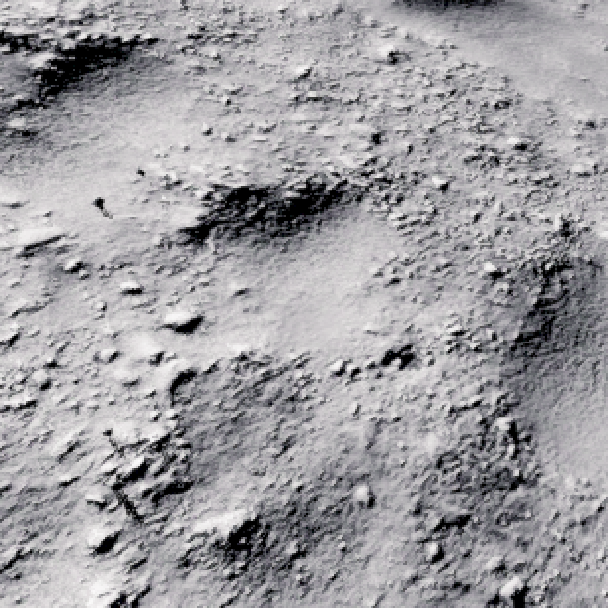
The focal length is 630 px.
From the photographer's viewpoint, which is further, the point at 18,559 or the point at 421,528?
the point at 421,528

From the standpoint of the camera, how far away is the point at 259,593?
158cm

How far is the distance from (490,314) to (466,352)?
8.9 inches

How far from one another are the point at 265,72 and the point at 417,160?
826mm

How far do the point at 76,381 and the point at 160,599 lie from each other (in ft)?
2.16

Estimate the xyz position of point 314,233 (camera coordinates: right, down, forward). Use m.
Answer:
(0.06, -0.26, 2.43)

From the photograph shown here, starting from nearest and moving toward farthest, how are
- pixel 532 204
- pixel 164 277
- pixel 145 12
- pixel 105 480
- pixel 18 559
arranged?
pixel 18 559
pixel 105 480
pixel 164 277
pixel 532 204
pixel 145 12

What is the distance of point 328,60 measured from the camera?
3238mm

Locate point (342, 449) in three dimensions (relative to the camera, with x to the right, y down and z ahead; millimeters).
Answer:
(124, 435, 1866)

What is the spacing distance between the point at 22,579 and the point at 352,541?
30.5 inches

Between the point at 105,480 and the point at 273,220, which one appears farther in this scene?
the point at 273,220

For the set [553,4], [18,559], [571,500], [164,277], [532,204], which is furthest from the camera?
[553,4]

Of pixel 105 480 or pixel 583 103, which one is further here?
pixel 583 103

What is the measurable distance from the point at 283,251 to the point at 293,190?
343 millimetres

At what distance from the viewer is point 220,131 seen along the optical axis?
2726 mm

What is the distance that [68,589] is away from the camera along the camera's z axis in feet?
5.07

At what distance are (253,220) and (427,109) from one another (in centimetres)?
125

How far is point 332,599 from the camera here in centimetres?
159

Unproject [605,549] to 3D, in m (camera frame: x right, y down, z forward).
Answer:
(0.92, 0.76, 1.77)

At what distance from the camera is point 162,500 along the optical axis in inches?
67.2

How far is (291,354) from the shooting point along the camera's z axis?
2.06 metres

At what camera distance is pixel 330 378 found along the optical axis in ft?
6.64

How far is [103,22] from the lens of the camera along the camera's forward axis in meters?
3.07
